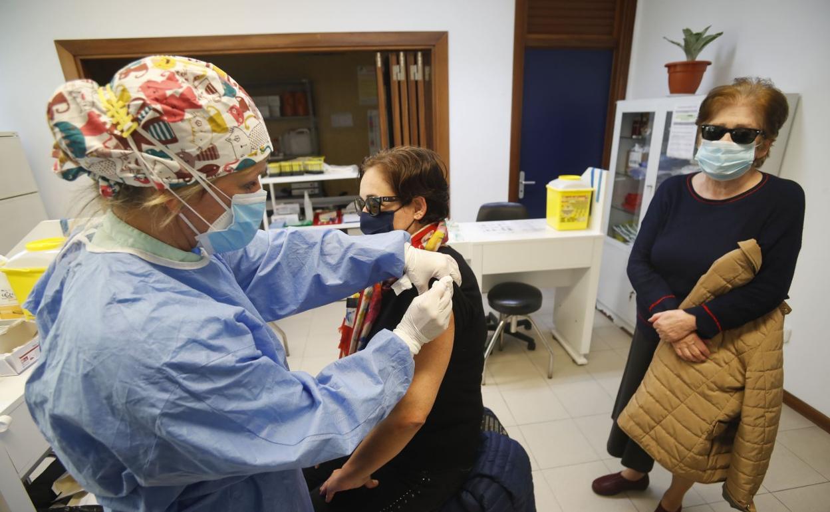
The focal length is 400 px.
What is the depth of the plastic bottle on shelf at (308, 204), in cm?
334.2
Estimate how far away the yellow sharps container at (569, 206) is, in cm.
246.5
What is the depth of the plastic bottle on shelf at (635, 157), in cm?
305.7
